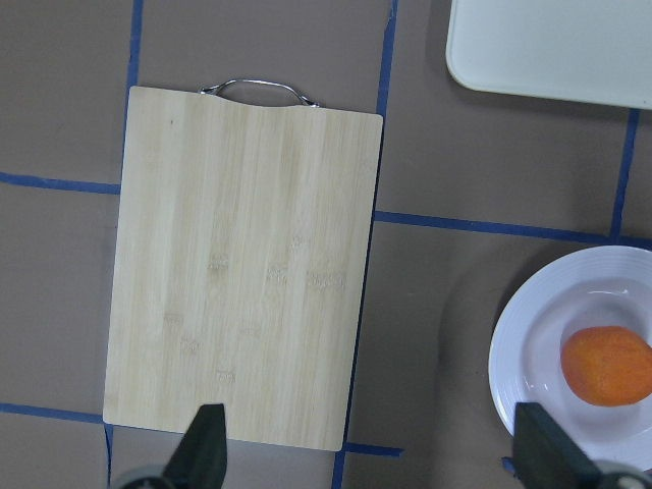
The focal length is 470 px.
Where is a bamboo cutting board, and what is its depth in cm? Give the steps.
Location: (248, 199)
Endpoints: (116, 254), (362, 283)
Apparent size = sqrt((362 - 116)**2 + (283 - 254)**2) = 248 px
Physical size ~ 24.2 cm
Distance from the camera = focal length * physical size / apparent size = 470 * 24.2 / 248 = 45.9 cm
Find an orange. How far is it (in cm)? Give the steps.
Location: (605, 359)
Endpoints: (606, 326), (606, 405)
Apparent size = 405 - 326 = 79 px
Physical size ~ 7.0 cm
Distance from the camera = focal length * physical size / apparent size = 470 * 7.0 / 79 = 41.6 cm
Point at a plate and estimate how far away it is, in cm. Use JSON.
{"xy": [598, 285], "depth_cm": 44.7}
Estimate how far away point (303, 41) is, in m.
0.452
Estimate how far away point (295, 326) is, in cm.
46.4
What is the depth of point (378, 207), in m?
0.466
